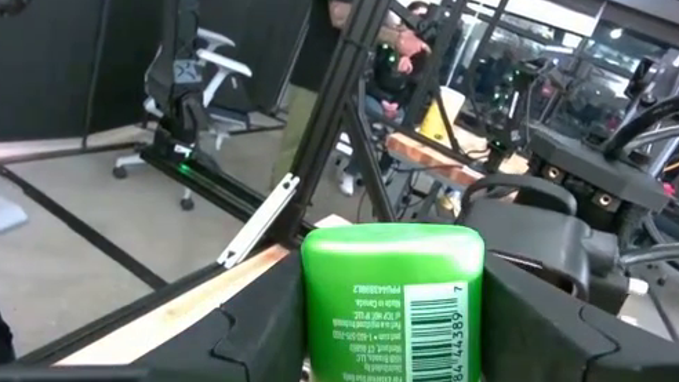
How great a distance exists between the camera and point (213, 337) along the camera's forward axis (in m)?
0.065

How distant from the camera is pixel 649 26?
349.6 centimetres

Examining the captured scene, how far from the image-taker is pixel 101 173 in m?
2.296

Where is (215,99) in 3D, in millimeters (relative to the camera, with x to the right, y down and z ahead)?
(-601, -445, 2218)

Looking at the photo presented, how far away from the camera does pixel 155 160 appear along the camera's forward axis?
735 millimetres

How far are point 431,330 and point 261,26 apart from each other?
3.591 metres

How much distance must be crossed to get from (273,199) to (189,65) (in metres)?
0.265

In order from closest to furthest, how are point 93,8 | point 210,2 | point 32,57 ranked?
point 32,57 < point 93,8 < point 210,2

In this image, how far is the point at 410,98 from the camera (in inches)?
68.24

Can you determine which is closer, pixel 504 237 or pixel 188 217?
pixel 504 237

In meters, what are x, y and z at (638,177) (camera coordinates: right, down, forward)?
(0.135, -0.006, 0.198)

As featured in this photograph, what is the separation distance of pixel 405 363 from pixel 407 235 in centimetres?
2.4

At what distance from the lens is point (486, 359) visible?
96 millimetres

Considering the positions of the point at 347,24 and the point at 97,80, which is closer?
the point at 347,24

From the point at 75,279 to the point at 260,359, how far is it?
1.802 metres

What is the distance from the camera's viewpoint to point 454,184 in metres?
1.563

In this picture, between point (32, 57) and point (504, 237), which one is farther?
point (32, 57)

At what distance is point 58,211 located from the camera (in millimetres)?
1899

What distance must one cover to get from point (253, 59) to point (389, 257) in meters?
3.626

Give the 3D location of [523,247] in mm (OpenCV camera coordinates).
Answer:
(64, 20, 154)

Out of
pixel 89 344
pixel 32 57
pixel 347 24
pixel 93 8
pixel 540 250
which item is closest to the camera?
pixel 540 250

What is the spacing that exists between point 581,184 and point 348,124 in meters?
0.402

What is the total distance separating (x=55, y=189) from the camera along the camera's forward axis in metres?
2.028
